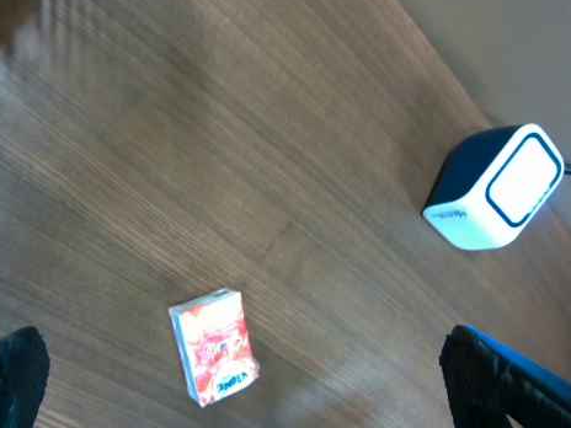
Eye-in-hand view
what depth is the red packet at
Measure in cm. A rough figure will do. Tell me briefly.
Depth: 29 centimeters.

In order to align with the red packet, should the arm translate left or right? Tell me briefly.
left

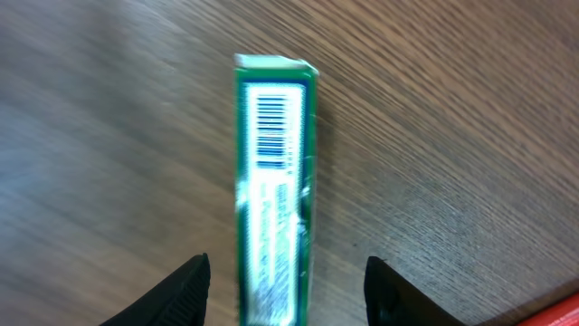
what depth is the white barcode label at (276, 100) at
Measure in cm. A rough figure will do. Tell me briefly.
Depth: 8 centimeters.

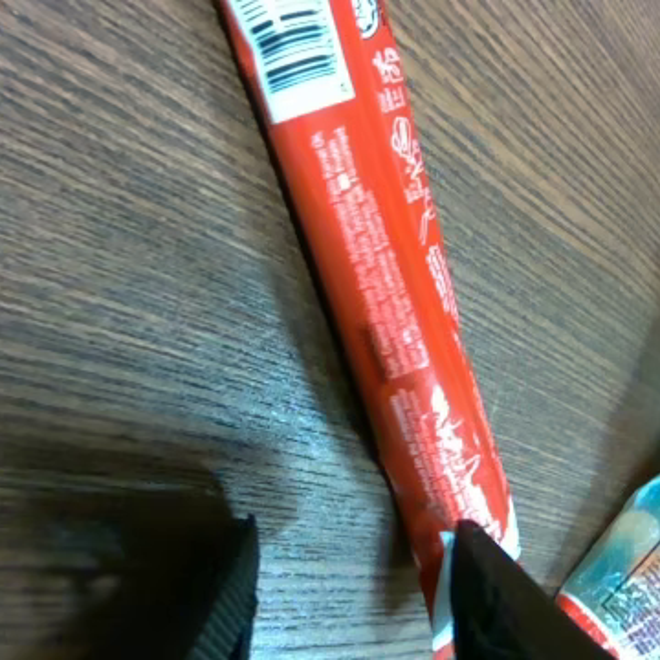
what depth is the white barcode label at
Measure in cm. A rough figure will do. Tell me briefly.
Depth: 8 centimeters.

